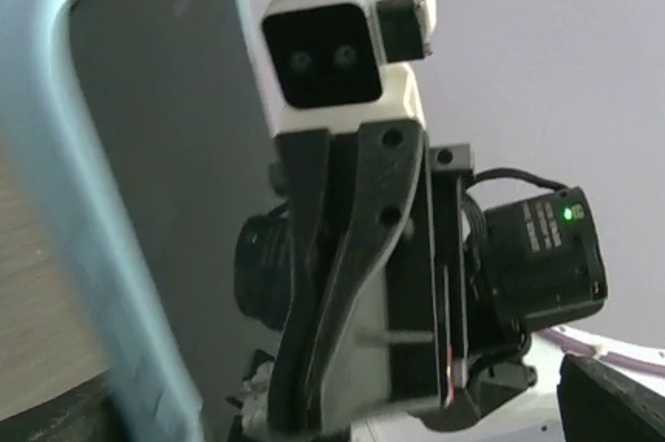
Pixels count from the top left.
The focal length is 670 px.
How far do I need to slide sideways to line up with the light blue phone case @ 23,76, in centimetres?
4.1 centimetres to the left, more or less.
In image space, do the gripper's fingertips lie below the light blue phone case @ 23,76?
Yes.
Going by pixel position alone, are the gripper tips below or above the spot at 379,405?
The gripper tips appear above the spot at 379,405 in the picture.
